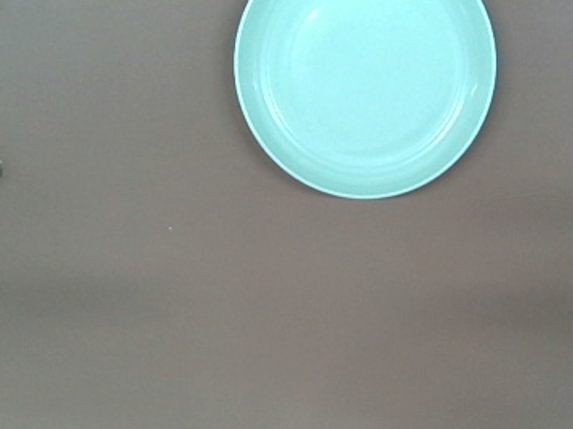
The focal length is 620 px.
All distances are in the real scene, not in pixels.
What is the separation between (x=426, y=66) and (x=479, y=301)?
21.0 centimetres

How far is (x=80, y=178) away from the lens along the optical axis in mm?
548

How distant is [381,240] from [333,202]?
0.053m

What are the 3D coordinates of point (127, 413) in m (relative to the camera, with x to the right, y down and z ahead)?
(-0.151, 0.191, 0.604)

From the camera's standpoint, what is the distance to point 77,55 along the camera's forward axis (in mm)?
522

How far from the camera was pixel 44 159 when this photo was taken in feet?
1.796

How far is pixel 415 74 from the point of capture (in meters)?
0.488

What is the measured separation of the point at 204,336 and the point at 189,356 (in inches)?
0.96

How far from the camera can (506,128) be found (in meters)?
0.495

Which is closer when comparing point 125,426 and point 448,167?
point 448,167

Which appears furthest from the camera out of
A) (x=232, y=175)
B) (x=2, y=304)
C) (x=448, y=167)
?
(x=2, y=304)

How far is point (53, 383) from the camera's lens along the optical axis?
604 mm

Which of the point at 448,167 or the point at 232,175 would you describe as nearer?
the point at 448,167

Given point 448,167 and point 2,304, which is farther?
point 2,304

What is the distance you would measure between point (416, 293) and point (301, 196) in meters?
0.134

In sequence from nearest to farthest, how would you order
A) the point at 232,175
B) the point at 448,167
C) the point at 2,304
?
the point at 448,167
the point at 232,175
the point at 2,304

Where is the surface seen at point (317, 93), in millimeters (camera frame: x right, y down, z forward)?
(26, -96, 500)

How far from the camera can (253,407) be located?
0.588m

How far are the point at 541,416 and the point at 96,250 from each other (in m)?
0.438

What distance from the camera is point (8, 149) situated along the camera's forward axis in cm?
54.9

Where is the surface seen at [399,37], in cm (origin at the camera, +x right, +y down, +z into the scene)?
(8.8, -13.7, 48.2)

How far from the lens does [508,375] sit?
21.66 inches

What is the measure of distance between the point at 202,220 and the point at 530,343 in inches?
12.39
